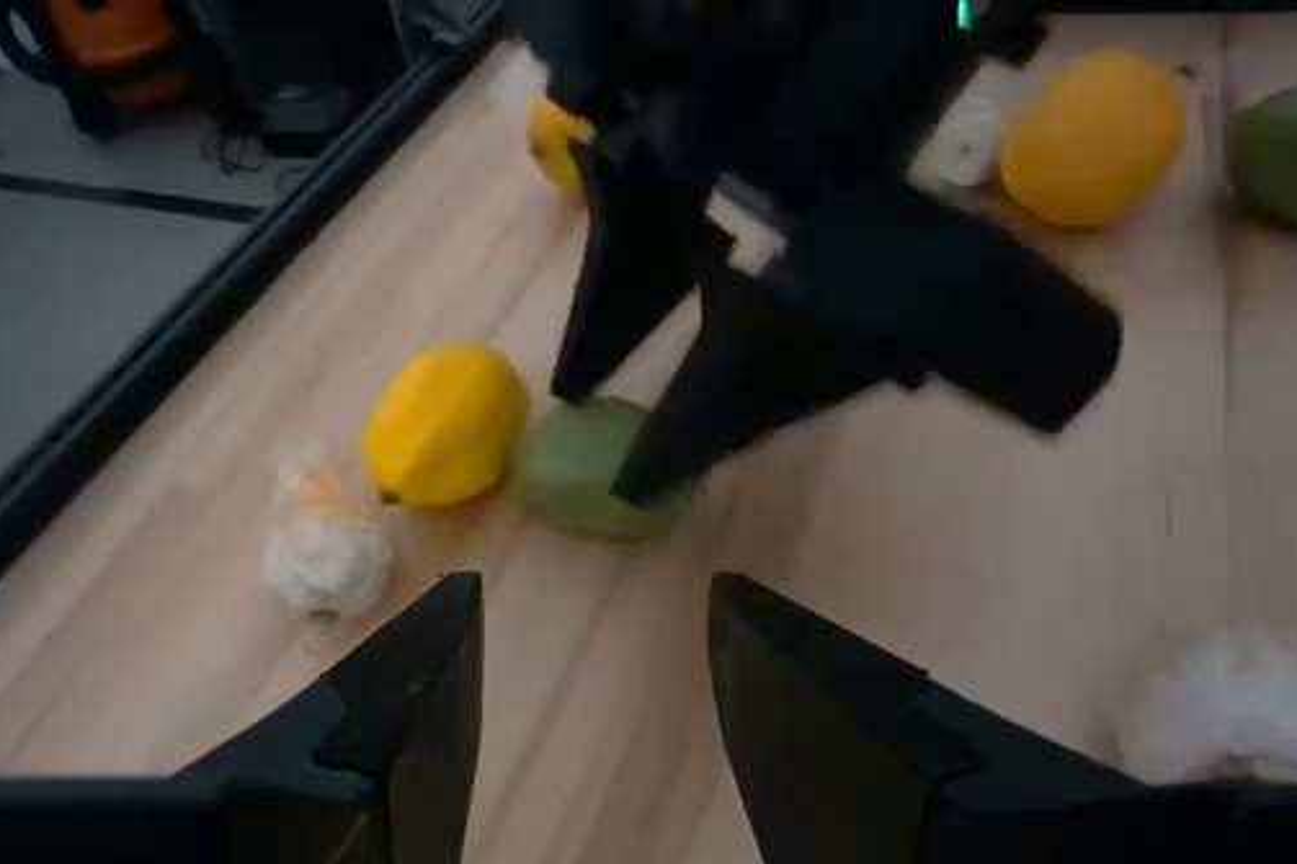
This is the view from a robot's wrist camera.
### In the camera image, is it false that the yellow fruit at <1089, 145> isn't on the garlic bulb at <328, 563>'s right?
yes

### To help someone find the yellow fruit at <1089, 145>, should I tell them to look left of the garlic bulb in the image?
no

